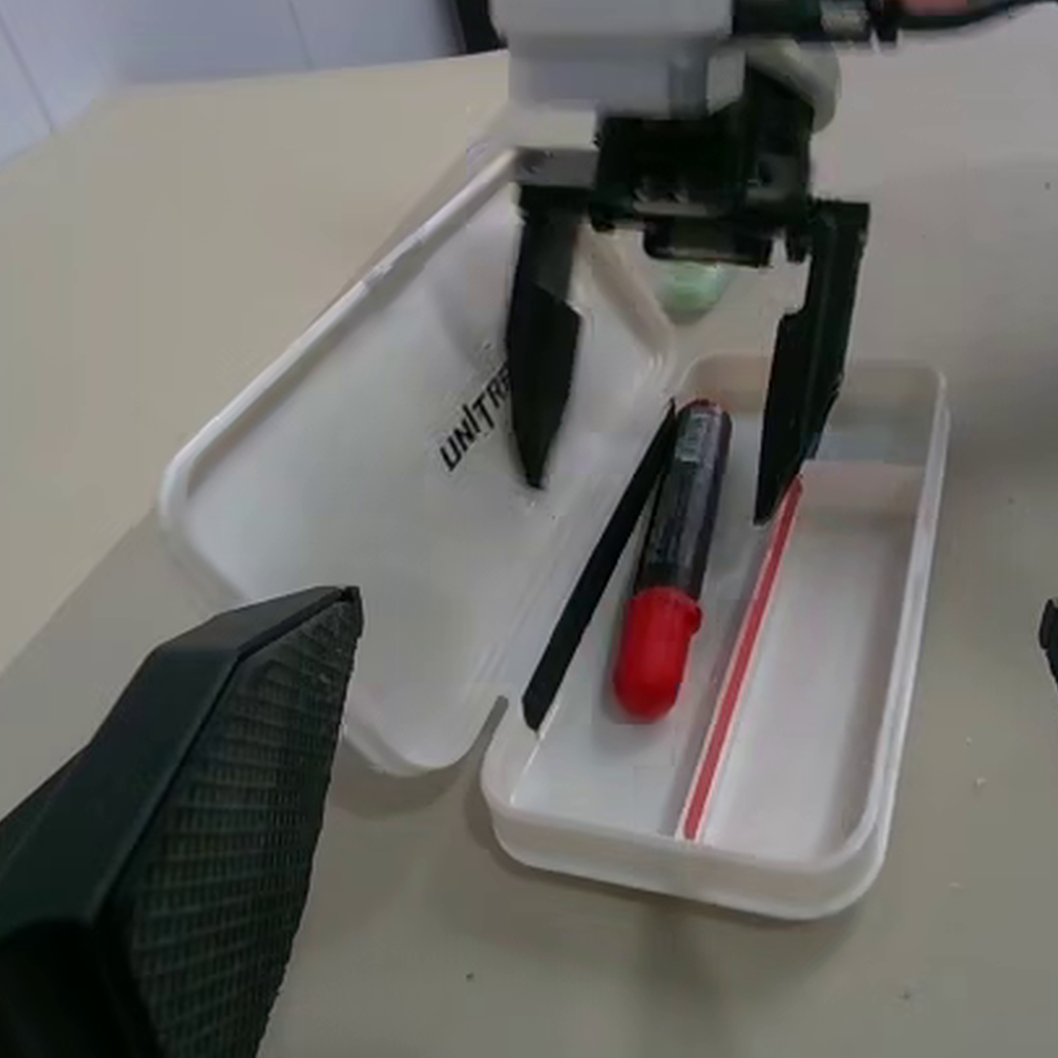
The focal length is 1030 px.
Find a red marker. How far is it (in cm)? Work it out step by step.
Location: (665, 561)
Edges: (642, 555), (704, 567)
Apparent size = √((704 − 642)² + (567 − 555)²) = 63 px
Real size ≈ 1.6 cm
Depth = focal length × real size / apparent size = 1030 × 1.6 / 63 = 26.2 cm
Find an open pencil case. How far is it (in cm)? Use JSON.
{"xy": [843, 796], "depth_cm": 22.2}
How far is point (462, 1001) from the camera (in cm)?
19.6
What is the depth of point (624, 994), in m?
0.19
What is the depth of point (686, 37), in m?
0.18
